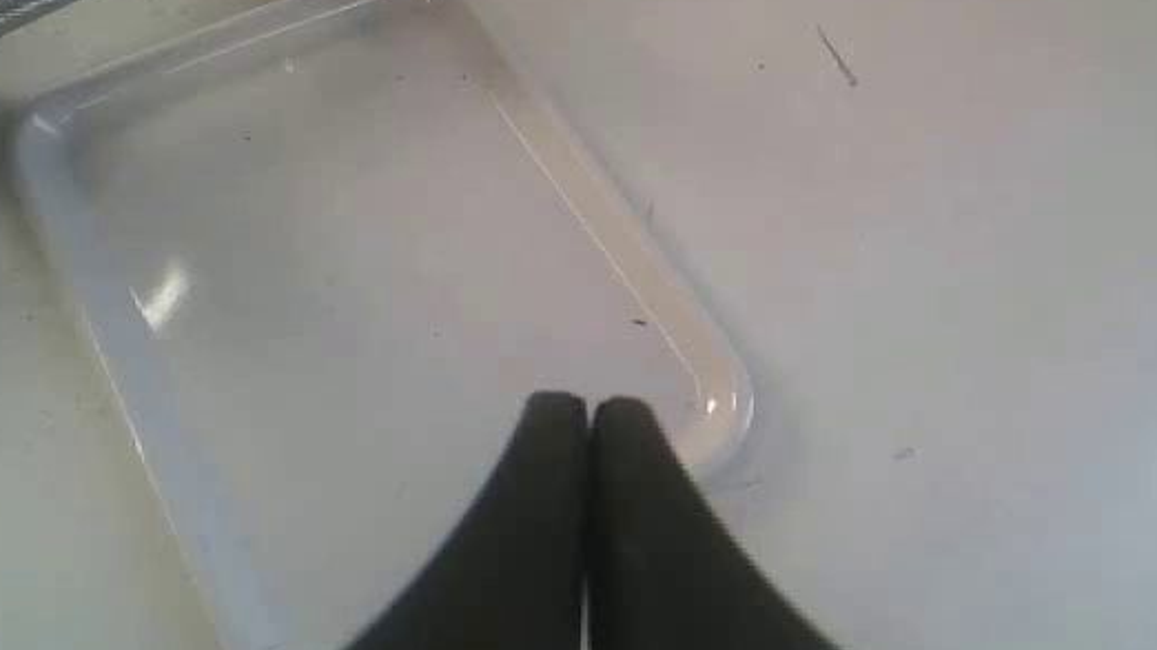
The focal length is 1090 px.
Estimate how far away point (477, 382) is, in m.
0.408
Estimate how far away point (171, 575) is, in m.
0.365
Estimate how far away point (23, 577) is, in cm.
36.4
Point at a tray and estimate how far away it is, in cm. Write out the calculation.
Location: (293, 227)
Endpoints: (125, 413), (601, 171)
Apparent size = √((601 - 125)² + (413 - 171)²) = 534 px
Physical size ≈ 20.3 cm
Depth = focal length · physical size / apparent size = 1090 · 20.3 / 534 = 41.4 cm
